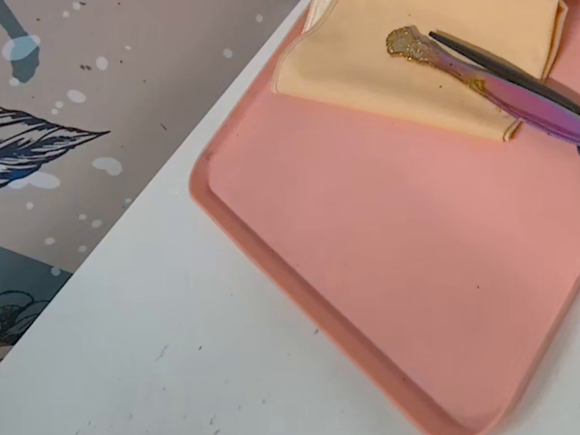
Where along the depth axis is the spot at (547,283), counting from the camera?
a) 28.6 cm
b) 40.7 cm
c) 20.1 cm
a) 28.6 cm
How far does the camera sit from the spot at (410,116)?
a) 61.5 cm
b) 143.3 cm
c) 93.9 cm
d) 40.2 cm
d) 40.2 cm
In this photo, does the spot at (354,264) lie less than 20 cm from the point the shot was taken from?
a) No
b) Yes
a) No
